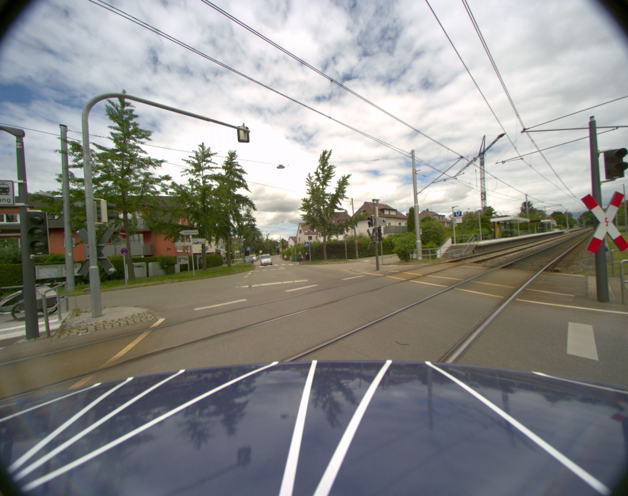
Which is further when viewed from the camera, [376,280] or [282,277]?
[282,277]

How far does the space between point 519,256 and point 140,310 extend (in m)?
24.2

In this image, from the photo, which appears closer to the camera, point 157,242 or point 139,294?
point 139,294

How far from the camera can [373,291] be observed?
7832mm

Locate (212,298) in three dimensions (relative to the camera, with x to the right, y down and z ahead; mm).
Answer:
(-3898, 1834, 8338)

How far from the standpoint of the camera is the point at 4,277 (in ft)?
41.3

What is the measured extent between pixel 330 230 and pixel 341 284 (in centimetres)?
1908

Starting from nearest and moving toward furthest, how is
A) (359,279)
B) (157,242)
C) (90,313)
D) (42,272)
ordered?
1. (90,313)
2. (359,279)
3. (42,272)
4. (157,242)

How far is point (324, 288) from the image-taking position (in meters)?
9.00

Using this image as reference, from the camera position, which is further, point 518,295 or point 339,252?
point 339,252

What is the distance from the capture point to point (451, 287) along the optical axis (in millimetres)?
7574

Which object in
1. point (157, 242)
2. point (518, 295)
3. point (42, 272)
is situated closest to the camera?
point (518, 295)

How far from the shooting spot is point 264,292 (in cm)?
880

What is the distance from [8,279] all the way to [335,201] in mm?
24942

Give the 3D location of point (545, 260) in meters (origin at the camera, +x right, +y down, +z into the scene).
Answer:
(15.15, 0.69, 14.53)

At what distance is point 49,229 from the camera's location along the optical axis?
23.4 meters

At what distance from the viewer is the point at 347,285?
901 centimetres

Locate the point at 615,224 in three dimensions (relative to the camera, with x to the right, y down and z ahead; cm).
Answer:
(621, -54, 457)

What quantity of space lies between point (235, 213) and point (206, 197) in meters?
6.97

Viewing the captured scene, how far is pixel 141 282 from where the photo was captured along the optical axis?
14.3m

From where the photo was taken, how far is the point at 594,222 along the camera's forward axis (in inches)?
182

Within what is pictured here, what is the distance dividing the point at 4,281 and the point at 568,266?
31.0m

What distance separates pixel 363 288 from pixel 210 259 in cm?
2570
